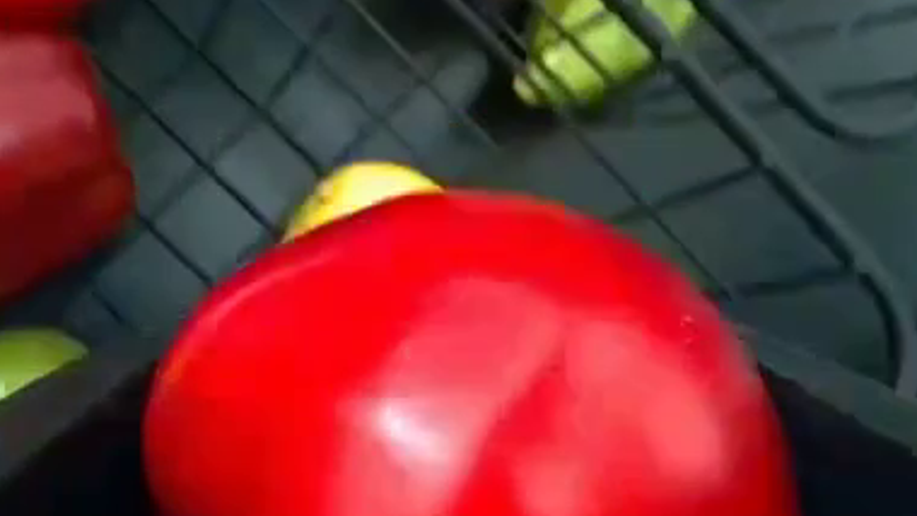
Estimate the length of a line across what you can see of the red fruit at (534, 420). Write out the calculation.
Real size ~ 6.2 cm
Opposite edges: (145, 420), (775, 420)
Size in the image = 775 - 145 = 630 px
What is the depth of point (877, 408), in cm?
7.6
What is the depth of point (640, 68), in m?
0.24
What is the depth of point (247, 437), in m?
0.07
